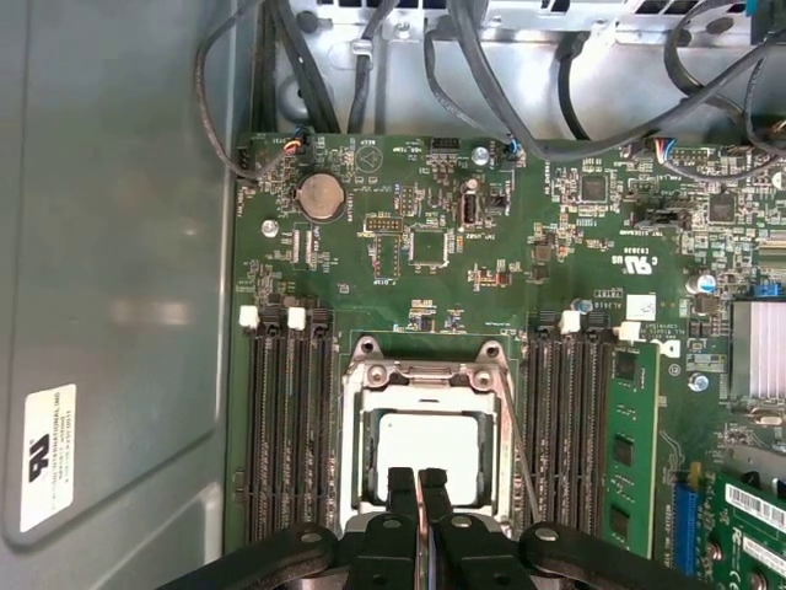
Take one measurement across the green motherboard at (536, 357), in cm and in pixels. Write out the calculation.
Physical size ≈ 22.5 cm
Endpoints: (232, 335), (730, 372)
Apparent size = sqrt((730 - 232)^2 + (372 - 335)^2) = 499 px
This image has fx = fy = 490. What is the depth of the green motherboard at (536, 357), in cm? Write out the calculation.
Distance = focal length * physical size / apparent size = 490 * 22.5 / 499 = 22.1 cm
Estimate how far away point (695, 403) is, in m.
0.216
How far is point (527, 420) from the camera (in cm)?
21.6
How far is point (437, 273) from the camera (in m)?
0.220
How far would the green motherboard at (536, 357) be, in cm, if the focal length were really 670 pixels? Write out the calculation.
Distance = focal length * physical size / apparent size = 670 * 22.5 / 499 = 30.2 cm
